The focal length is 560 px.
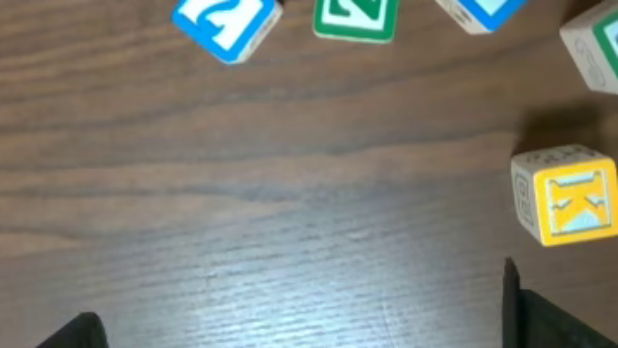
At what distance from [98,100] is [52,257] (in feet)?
0.259

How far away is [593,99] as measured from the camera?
234 mm

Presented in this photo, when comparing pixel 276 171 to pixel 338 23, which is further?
pixel 276 171

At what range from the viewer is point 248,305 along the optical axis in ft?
0.860

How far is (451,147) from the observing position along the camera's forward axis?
242mm

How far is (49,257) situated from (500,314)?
21.0 centimetres

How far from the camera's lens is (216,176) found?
9.81 inches

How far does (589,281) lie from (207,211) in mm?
172

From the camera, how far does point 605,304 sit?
253 millimetres

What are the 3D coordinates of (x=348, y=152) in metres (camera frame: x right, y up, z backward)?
(0.017, 0.010, -0.244)

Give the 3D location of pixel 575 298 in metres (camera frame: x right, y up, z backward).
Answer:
(0.118, -0.055, -0.254)

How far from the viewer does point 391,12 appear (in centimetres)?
20.1

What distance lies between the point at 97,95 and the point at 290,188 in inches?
3.74

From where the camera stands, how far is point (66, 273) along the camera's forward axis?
263 mm

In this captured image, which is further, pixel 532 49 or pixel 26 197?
pixel 26 197

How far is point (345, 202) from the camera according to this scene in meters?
0.249

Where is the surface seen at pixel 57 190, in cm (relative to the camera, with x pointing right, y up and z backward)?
(-11.6, -0.7, -25.4)

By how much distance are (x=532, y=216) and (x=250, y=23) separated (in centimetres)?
13.3

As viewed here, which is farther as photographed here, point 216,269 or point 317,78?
point 216,269

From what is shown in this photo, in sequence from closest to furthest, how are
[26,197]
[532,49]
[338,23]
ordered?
1. [338,23]
2. [532,49]
3. [26,197]

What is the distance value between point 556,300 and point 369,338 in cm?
8.5

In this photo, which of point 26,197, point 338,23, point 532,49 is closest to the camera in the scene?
point 338,23

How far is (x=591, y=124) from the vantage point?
0.776 ft
